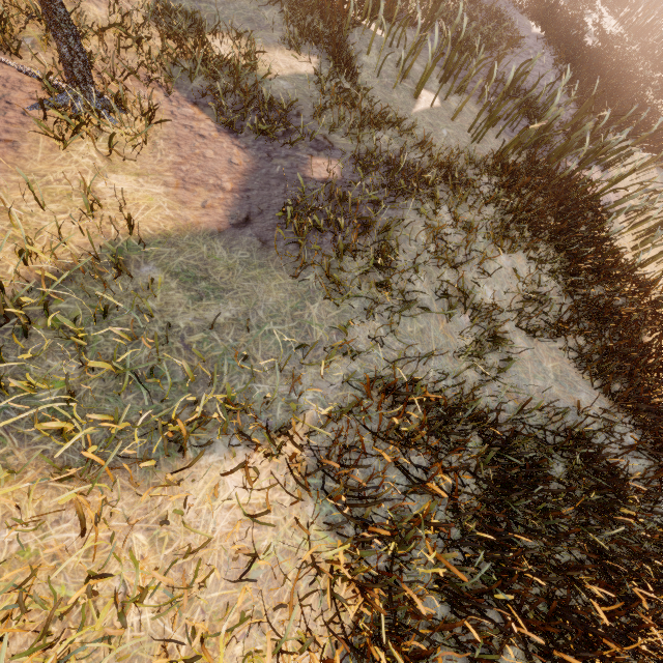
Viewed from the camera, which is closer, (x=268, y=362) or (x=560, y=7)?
(x=268, y=362)

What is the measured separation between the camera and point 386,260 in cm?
429

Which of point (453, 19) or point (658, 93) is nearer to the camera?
point (453, 19)

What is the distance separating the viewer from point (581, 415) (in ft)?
15.8

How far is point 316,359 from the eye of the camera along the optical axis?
3.39 m

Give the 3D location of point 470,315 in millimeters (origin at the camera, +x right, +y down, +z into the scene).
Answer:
(2051, -236, 4879)

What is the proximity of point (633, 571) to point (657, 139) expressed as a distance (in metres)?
14.2

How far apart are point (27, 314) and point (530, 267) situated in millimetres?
7142

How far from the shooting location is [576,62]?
12406mm

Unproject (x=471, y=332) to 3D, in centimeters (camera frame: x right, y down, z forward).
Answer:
(192, 1, 453)

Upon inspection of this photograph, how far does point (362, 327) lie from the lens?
12.6 feet

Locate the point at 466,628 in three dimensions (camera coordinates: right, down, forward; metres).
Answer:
(1.16, 2.55, 2.85)

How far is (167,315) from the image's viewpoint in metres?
3.11

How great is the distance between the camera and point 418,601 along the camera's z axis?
96.2 inches

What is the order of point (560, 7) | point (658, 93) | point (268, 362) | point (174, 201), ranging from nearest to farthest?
point (268, 362), point (174, 201), point (560, 7), point (658, 93)

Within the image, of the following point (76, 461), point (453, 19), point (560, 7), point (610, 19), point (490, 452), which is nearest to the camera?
point (76, 461)

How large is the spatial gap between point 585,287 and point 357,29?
773 centimetres

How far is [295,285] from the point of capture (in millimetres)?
3779

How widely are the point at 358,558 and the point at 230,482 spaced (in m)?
1.21

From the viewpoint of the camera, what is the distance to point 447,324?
459 centimetres

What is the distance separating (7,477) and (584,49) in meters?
20.2

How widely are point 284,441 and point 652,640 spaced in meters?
5.00

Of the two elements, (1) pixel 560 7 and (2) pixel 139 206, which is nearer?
(2) pixel 139 206
